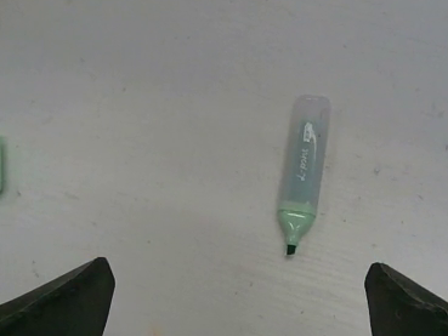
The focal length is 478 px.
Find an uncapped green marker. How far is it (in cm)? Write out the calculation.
Position in the image: (302, 167)
Edges: (289, 254), (314, 96)
Size in pixels = √((314 - 289)² + (254 - 96)²) = 160 px
Actual size ≈ 10.4 cm
Depth = focal length · actual size / size in pixels = 478 · 10.4 / 160 = 31.1 cm
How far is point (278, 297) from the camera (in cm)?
28.6
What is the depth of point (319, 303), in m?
0.284
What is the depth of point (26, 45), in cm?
34.3
